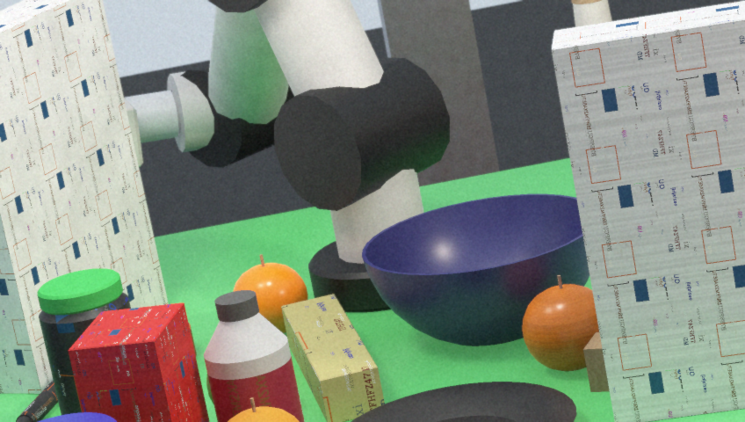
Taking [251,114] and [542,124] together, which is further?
[542,124]

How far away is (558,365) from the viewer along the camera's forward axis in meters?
1.985

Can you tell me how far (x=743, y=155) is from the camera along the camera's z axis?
5.947 ft

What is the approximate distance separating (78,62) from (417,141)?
11.42 inches

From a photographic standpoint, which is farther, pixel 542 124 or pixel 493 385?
pixel 542 124

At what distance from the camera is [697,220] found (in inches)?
72.02

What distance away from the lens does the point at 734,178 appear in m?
1.818

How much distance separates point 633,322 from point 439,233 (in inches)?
14.40

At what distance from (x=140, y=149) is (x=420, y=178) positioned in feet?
4.421

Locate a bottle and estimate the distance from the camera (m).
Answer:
[249, 360], 1.892 m

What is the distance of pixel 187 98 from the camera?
2603 millimetres

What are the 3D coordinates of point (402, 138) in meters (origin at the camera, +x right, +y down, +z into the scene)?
(0.025, -0.060, 2.206)

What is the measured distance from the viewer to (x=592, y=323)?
1974mm

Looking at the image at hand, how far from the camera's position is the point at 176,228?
16.710ft

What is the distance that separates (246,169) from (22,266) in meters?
3.261

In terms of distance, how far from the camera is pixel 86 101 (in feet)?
7.355

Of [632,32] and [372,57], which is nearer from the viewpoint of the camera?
[632,32]

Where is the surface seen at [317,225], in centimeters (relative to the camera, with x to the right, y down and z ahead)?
(-5.1, 1.4, 250.0)

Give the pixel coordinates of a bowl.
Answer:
(474, 245)
